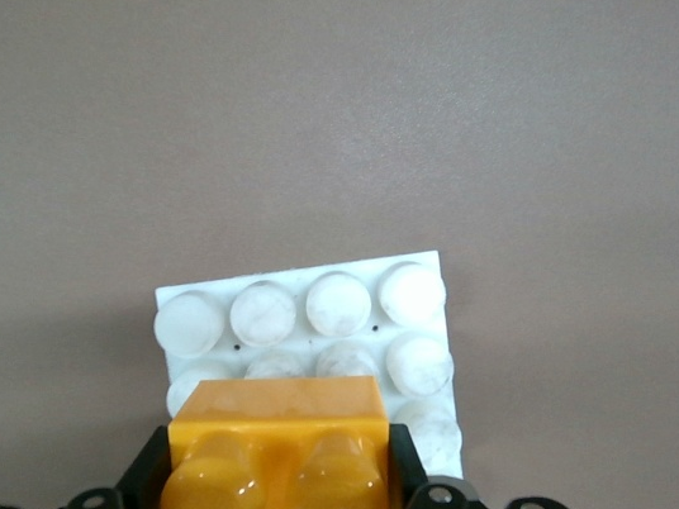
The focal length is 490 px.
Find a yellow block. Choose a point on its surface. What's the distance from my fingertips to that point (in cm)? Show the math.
Where the fingertips would meet: at (283, 445), depth ~ 16.4 cm
Yellow block: at (289, 451), depth ~ 13.6 cm
Forward = object depth - fingertip depth = 13.6 - 16.4 = -2.8 cm
Right of the fingertips ~ 0.3 cm
Down from the fingertips ~ -0.9 cm
Distance = sqrt(forward**2 + right**2 + down**2) = sqrt((-2.8)**2 + 0.3**2 + (-0.9)**2) = 3.0 cm
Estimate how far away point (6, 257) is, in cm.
22.1
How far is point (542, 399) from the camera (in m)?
0.233
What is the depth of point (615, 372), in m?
0.233
